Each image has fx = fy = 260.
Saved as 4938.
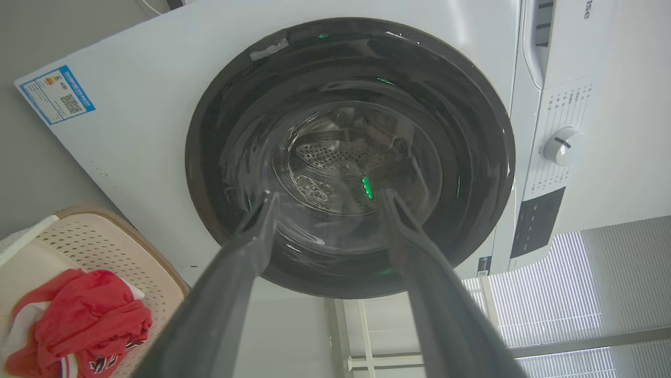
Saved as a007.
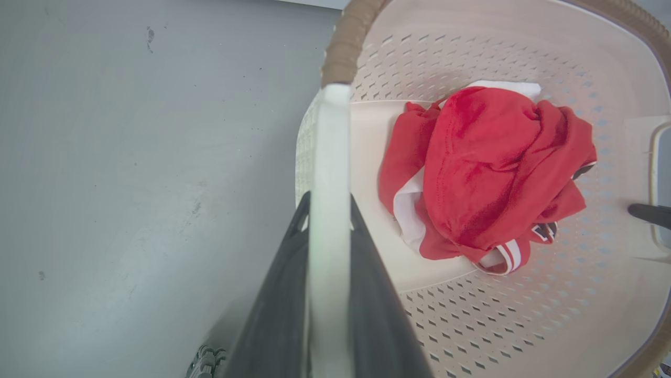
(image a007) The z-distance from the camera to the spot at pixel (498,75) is 227 mm.
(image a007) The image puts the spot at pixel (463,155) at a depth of 222 mm.
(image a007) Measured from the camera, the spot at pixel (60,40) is 223 mm away.
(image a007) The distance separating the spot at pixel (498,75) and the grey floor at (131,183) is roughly 348 mm.
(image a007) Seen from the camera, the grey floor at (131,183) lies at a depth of 231 mm.
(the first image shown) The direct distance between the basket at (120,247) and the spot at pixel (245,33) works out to 390 mm.
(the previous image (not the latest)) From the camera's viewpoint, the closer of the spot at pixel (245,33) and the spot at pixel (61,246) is the spot at pixel (245,33).
